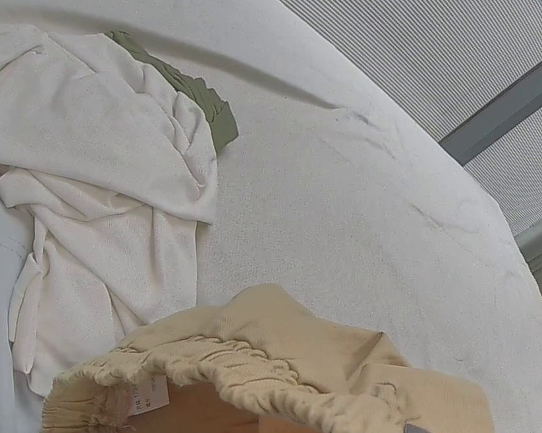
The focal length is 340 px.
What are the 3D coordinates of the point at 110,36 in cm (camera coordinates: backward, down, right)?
(-34.4, -18.6, -17.7)

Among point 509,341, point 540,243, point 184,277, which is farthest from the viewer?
point 540,243

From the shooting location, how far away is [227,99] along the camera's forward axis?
1.412ft

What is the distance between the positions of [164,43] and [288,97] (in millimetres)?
205

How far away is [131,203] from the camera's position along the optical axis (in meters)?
0.214

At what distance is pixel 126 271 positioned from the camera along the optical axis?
0.194m

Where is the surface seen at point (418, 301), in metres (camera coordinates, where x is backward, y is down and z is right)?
(-0.415, 0.113, 0.192)

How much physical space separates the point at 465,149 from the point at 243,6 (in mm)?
1091

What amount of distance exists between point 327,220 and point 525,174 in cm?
148.1

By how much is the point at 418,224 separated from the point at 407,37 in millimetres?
905

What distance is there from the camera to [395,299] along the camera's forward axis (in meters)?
0.388

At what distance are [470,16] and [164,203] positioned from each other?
1332 mm

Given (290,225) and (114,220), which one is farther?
(290,225)

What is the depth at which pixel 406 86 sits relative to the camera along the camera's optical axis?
4.116 ft

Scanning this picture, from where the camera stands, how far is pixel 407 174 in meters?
0.705

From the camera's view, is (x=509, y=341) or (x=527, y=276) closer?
(x=509, y=341)

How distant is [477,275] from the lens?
61.4 centimetres

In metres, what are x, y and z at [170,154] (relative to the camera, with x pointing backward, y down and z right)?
(-0.254, -0.044, -0.073)

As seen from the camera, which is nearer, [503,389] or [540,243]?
[503,389]

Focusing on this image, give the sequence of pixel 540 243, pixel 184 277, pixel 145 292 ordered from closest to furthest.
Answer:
pixel 145 292, pixel 184 277, pixel 540 243

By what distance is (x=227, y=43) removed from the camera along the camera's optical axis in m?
0.499

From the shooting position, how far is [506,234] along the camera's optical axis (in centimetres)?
113.1

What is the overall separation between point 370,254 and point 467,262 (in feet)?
1.184
